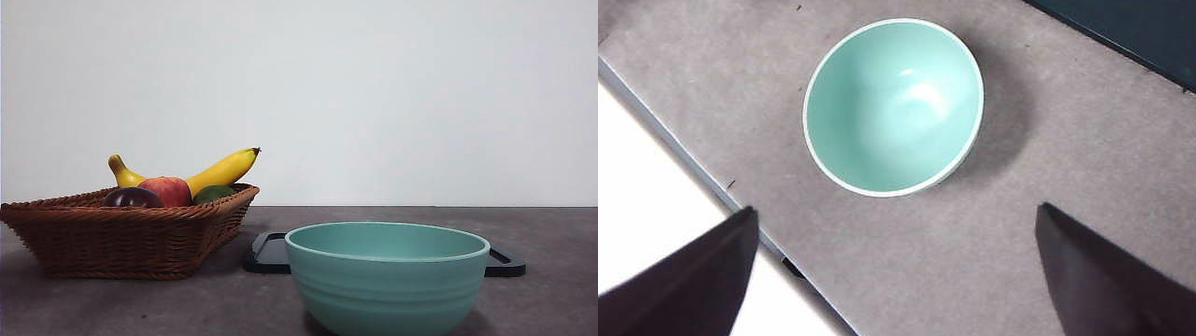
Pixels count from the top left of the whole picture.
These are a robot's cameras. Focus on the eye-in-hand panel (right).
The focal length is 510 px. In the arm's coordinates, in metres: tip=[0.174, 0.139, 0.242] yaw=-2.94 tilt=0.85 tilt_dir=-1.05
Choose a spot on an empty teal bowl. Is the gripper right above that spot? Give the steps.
Empty teal bowl: at (893, 107)
Where the gripper would land: (1012, 288)
Offset right in the picture ≈ -0.076 m
Offset up in the picture ≈ 0.128 m
Picture right, in the arm's axes = (cos(yaw), sin(yaw)) = (cos(-2.94), sin(-2.94)) = (-0.980, -0.200)
Picture up, in the arm's axes = (-sin(yaw), cos(yaw)) = (0.200, -0.980)
Move = offset right × picture right + offset up × picture up = -0.076 × (-0.980, -0.200) + 0.128 × (0.200, -0.980) = (0.100, -0.110) m
New position = tip + move = (0.174, 0.139) + (0.100, -0.110) = (0.274, 0.029) m
Distance to move = √(0.100² + (-0.110)²) = 0.149 m
Lined up (within 0.02 m)? 0.149 ≥ 0.02, so no
